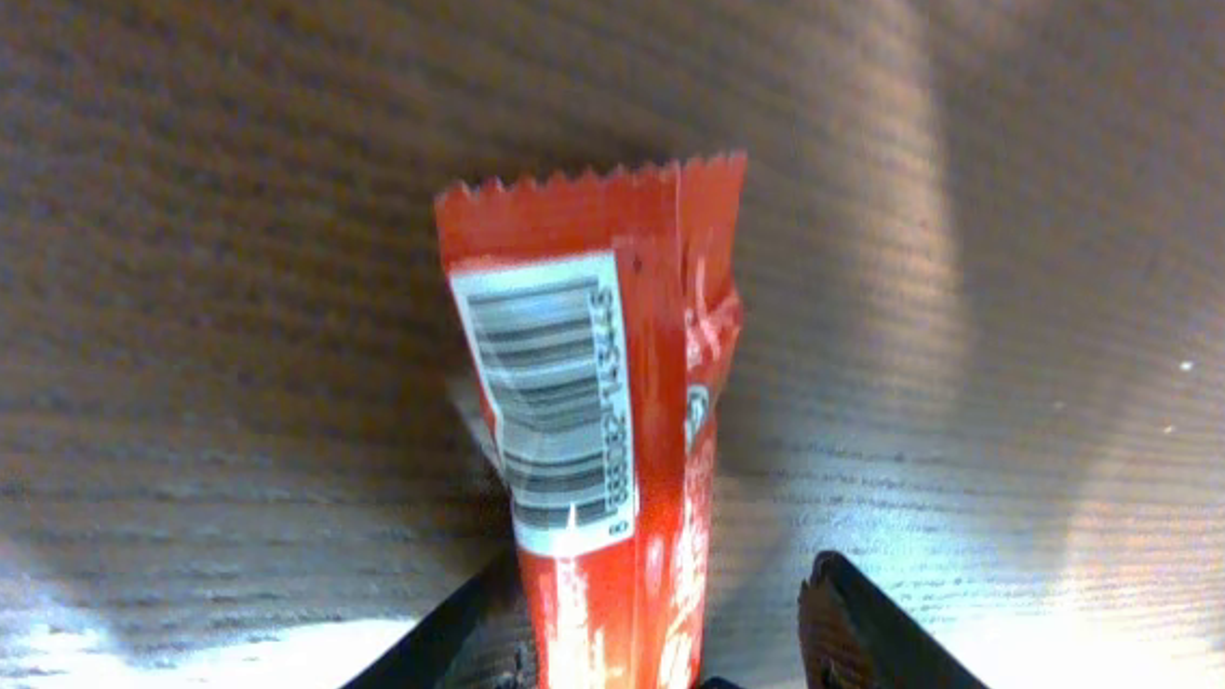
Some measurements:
**Question:** open gripper how much for the barcode, in centimetres?
**Answer:** 1.4 centimetres.

**Question:** How much distance separates the camera from the barcode, in centimetres?
**Answer:** 6.7 centimetres.

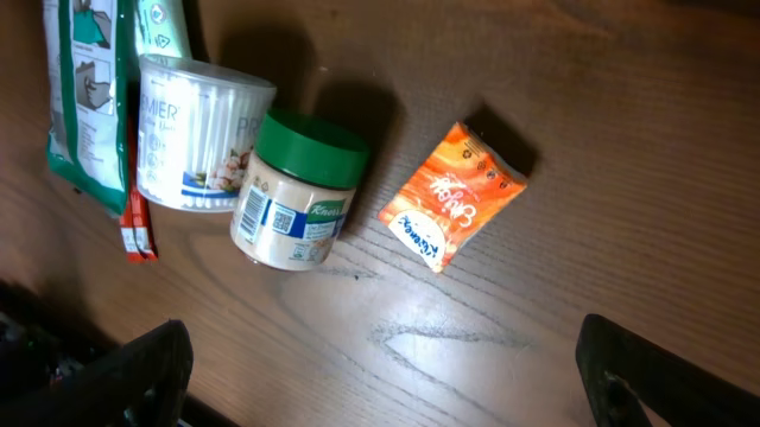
**Question:** open gripper how much for the orange pouch at (463, 184), in centimetres?
**Answer:** 4.7 centimetres.

**Question:** How much distance separates the camera from the orange pouch at (463, 184), in centimetres?
**Answer:** 20.6 centimetres.

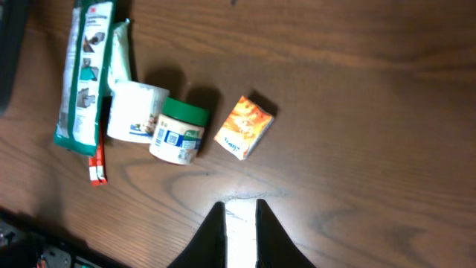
**Question:** open gripper how much for the green-lidded jar, in centimetres?
**Answer:** 6.2 centimetres.

**Question:** How much distance separates the camera from the green packet at (90, 41), in centimetres?
**Answer:** 40.7 centimetres.

